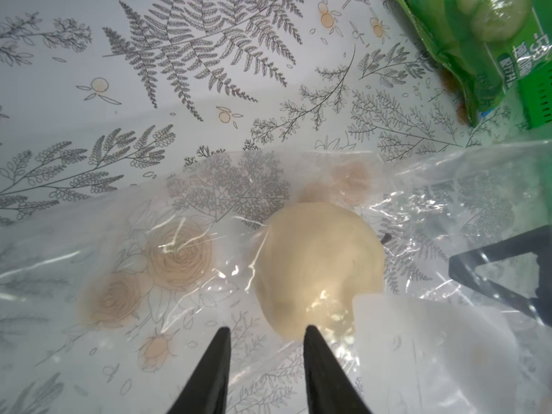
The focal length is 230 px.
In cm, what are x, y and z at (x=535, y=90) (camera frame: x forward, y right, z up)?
(30.9, 32.5, 13.7)

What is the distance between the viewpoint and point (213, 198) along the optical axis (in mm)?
154

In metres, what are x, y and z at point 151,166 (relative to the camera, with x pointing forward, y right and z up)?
(0.139, -0.077, 0.023)

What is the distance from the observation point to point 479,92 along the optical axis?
242mm

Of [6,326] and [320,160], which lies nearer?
[6,326]

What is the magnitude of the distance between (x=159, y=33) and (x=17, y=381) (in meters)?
0.196

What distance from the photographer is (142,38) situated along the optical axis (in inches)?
5.49

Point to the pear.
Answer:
[320, 268]

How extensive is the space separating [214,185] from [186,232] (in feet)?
0.111

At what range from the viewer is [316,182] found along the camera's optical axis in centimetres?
18.8

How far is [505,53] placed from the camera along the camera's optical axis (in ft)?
0.681

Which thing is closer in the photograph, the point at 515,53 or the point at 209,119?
the point at 209,119

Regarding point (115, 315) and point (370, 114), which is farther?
point (370, 114)

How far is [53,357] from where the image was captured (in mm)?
116

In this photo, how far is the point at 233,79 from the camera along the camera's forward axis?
0.163 m

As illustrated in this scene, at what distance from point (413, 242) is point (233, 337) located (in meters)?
0.183

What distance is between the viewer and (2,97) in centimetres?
11.1

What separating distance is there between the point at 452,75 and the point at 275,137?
231mm
